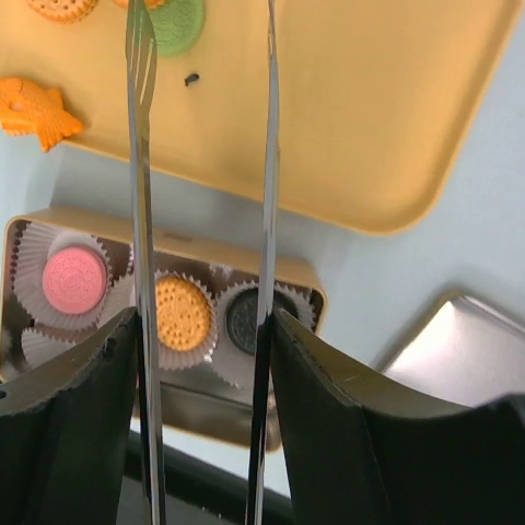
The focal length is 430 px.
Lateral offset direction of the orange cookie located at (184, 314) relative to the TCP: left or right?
left
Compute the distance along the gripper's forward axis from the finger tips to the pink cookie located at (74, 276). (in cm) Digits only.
9.0
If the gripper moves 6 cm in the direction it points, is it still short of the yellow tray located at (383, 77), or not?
Yes.
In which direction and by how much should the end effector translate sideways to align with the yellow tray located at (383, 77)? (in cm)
10.2 to the right
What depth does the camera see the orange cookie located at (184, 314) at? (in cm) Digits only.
27.1
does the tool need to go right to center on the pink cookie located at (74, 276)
No.
